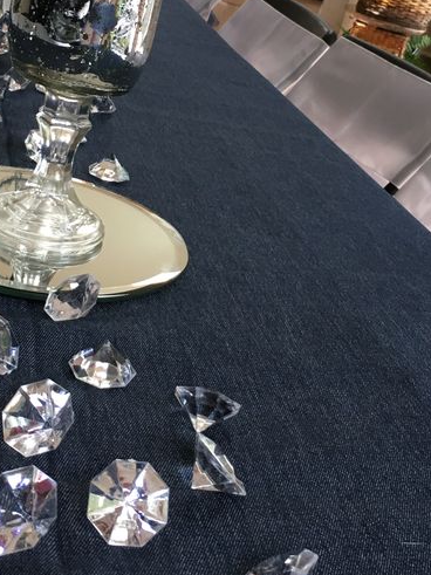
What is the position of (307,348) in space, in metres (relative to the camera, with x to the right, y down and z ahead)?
(0.07, 0.05, 0.78)

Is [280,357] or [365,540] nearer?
[365,540]

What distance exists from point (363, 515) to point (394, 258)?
46 centimetres

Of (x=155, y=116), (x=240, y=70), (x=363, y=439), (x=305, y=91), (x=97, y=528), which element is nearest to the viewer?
(x=97, y=528)

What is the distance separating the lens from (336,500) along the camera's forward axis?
0.61m

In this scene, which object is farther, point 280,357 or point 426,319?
point 426,319

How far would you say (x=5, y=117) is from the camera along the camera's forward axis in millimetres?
1111

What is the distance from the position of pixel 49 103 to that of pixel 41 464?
347 millimetres

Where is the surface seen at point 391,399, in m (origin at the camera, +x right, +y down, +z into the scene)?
(0.13, 0.08, 0.74)

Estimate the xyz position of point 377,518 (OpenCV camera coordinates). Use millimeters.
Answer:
(96, 136, 604)

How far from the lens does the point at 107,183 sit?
1.00 m

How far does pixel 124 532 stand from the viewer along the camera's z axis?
1.72 ft

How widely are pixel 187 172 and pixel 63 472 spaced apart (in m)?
0.59

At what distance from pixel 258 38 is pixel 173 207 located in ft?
4.82

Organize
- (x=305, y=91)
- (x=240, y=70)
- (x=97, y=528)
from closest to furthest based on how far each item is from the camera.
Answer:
(x=97, y=528) → (x=240, y=70) → (x=305, y=91)

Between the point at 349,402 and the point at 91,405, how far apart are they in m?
0.20

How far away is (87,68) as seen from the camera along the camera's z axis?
75cm

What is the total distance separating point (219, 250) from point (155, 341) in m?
0.21

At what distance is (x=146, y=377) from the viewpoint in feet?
2.21

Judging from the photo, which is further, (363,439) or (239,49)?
(239,49)

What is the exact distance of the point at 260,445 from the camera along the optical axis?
0.64 metres

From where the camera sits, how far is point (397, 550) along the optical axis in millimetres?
583

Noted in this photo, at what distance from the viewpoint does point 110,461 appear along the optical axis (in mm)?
576
